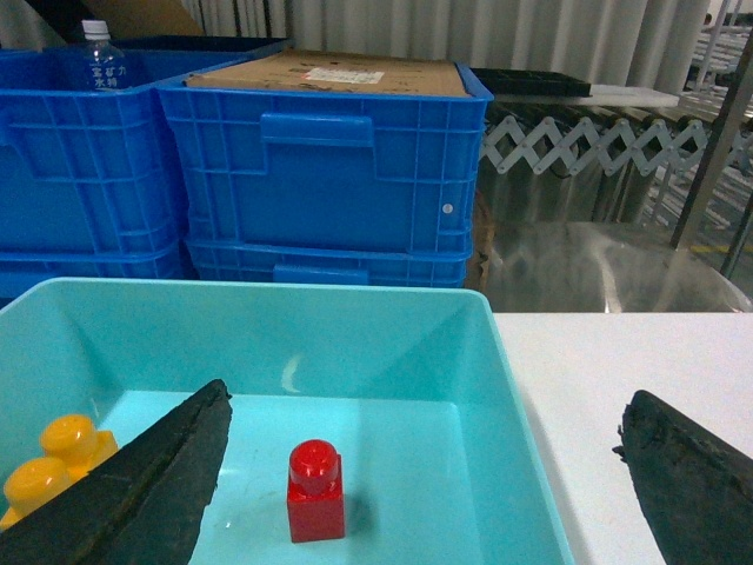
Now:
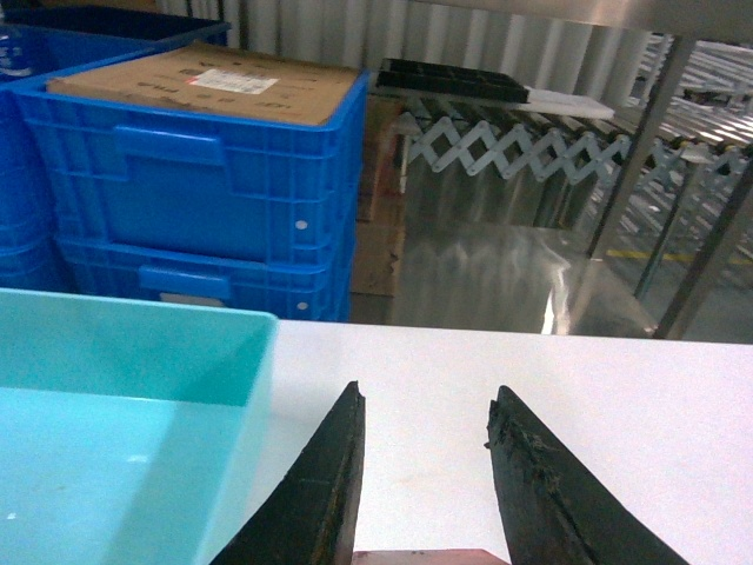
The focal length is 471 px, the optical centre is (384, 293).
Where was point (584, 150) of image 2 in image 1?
[654, 138]
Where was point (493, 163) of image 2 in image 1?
[560, 159]
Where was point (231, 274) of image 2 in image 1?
[368, 268]
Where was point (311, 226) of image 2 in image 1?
[457, 209]
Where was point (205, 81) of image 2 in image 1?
[318, 76]
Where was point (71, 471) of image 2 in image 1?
[274, 475]
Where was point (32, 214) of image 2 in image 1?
[165, 218]
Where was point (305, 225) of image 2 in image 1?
[451, 208]
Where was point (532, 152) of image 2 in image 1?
[600, 145]
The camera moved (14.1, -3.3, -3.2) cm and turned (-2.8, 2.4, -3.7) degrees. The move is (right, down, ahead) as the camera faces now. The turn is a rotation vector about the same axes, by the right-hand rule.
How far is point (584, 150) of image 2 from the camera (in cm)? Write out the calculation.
In image 1: (654, 138)
Lens distortion: small
Without the rotation = (654, 138) rotated by (2.8, -2.4, 3.7) degrees = (643, 133)
Disparity in x = 643 - 584 = 59 px
Pixels from centre = 643 - 384 = 259 px
Depth = (focal length · move right - pixels from centre · move ahead) / disparity = (471 · 14.1 - 259 · (-3.2)) / 59 = (6641.1 - (-828.8)) / 59 = 7469.9 / 59 = 126.6 cm
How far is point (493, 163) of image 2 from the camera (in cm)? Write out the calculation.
In image 1: (560, 159)
Lens distortion: small
Without the rotation = (560, 159) rotated by (2.8, -2.4, 3.7) degrees = (549, 147)
Disparity in x = 549 - 493 = 56 px
Pixels from centre = 549 - 384 = 165 px
Depth = (focal length · move right - pixels from centre · move ahead) / disparity = (471 · 14.1 - 165 · (-3.2)) / 56 = (6641.1 - (-528)) / 56 = 7169.1 / 56 = 128.0 cm
